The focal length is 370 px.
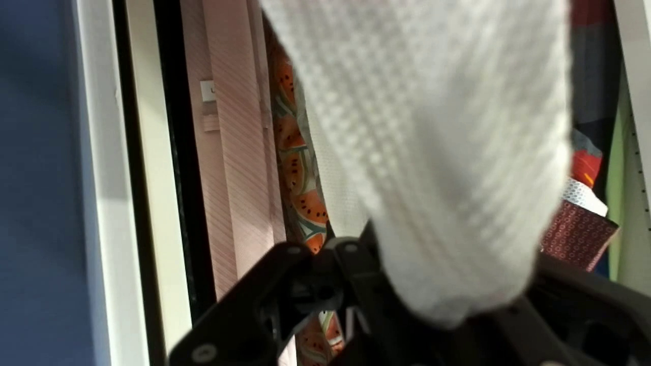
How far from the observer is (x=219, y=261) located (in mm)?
288

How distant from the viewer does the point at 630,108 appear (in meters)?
0.527

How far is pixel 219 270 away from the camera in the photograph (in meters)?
0.288

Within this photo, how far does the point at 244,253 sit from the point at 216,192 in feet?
0.169

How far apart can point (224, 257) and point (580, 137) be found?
466 millimetres

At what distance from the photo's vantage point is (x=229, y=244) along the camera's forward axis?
286 mm

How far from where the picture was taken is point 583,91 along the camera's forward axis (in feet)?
1.819

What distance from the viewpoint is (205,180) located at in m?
0.289

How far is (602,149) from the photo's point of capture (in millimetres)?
538

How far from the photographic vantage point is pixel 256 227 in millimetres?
285

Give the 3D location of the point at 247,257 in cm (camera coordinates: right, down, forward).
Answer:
(-6.1, 5.5, 28.3)

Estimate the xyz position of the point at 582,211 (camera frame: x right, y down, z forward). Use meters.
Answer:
(0.291, 0.029, 0.427)
